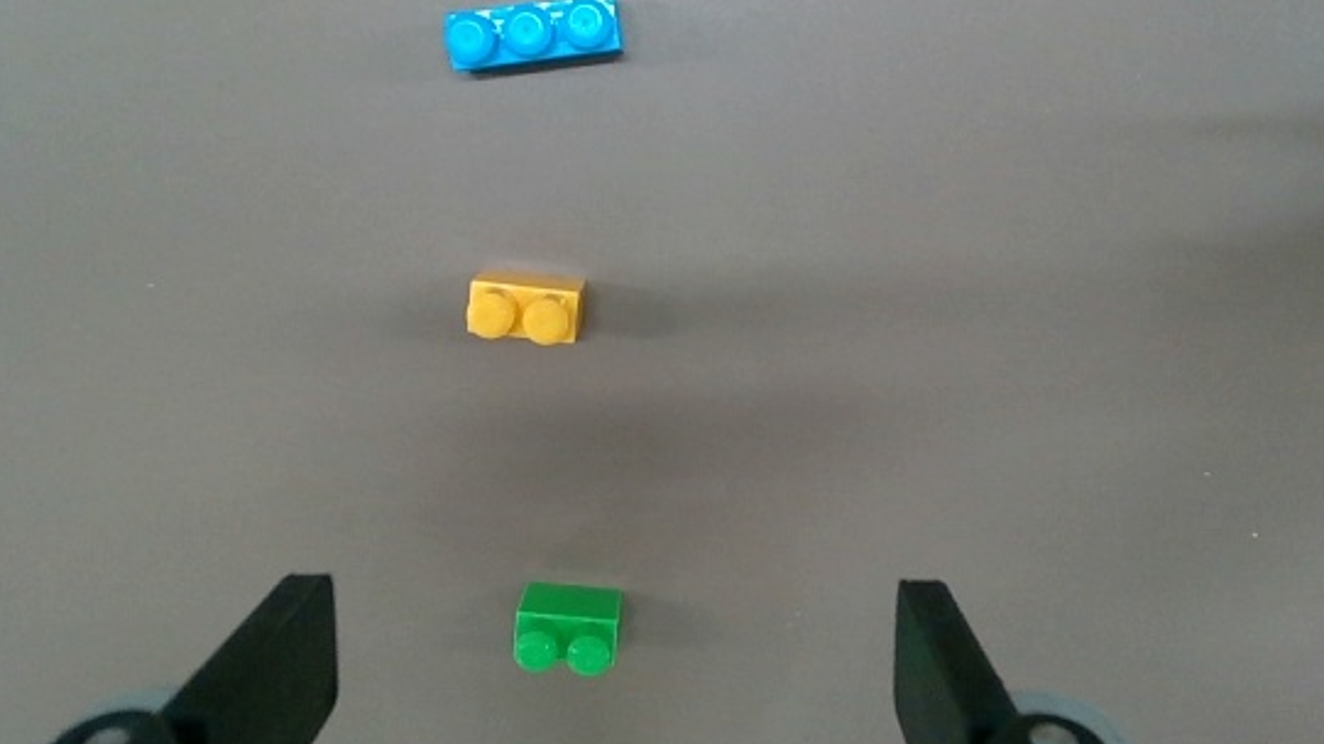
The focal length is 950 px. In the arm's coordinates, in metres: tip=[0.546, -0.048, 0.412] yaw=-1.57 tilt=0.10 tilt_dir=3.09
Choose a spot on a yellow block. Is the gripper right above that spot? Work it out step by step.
Yellow block: at (522, 304)
Going straight down, the gripper lands at: (667, 216)
Error right in the image: about -0.083 m
Error up in the image: about -0.043 m
Image right, in the arm's axes = (cos(yaw), sin(yaw)) = (cos(-1.57), sin(-1.57)) = (0.001, -1.000)
Image up, in the arm's axes = (-sin(yaw), cos(yaw)) = (1.000, 0.001)
Move = error right * image right + error up * image up = -0.083 * (0.001, -1.000) + (-0.043) * (1.000, 0.001) = (-0.043, 0.083) m
Goal = tip + move = (0.546, -0.048) + (-0.043, 0.083) = (0.503, 0.035) m
Length of the move = sqrt((-0.043)^2 + 0.083^2) = 0.093 m
Lined up (within 0.02 m)? 0.093 >= 0.02, so no
